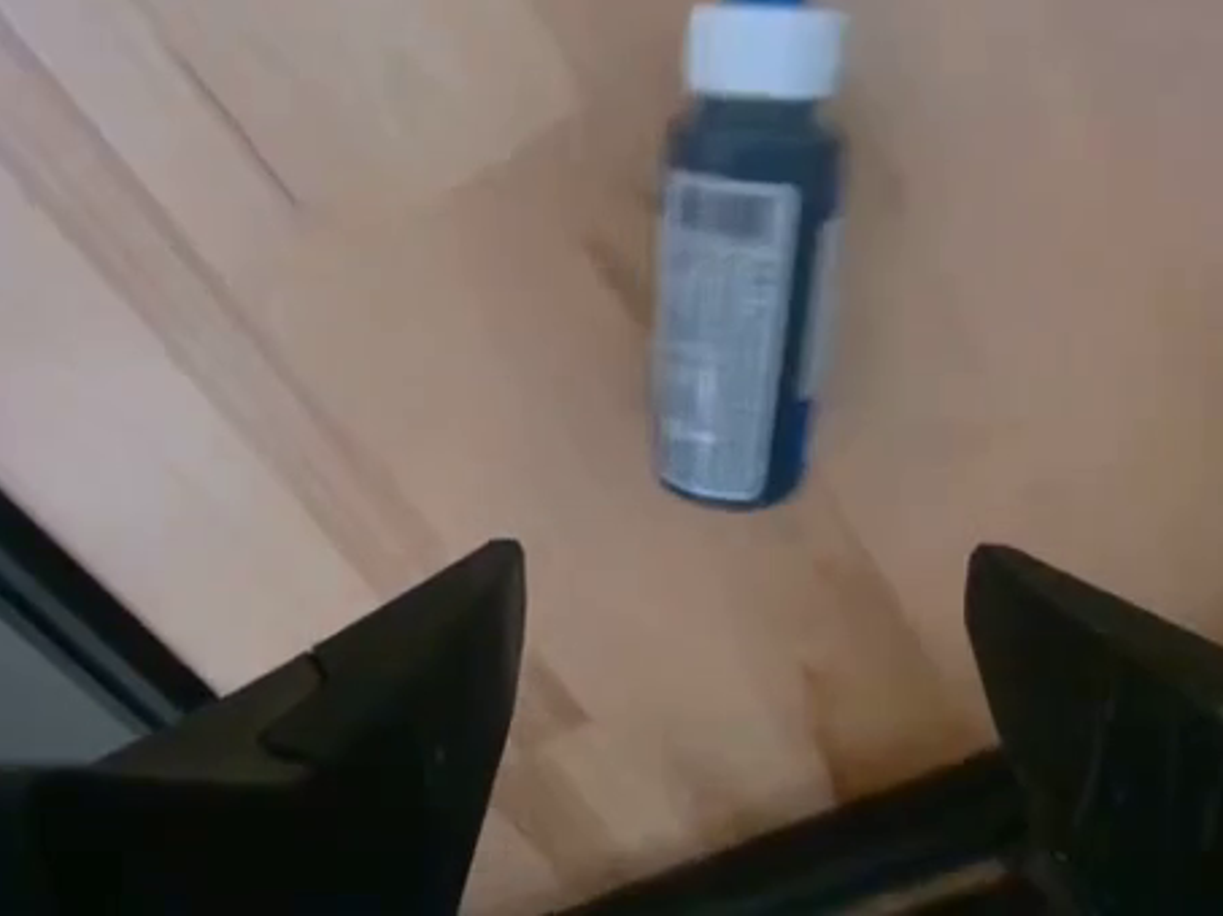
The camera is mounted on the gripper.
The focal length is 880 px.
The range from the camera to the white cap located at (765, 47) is 13.7 cm.
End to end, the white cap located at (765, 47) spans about 2.5 cm.
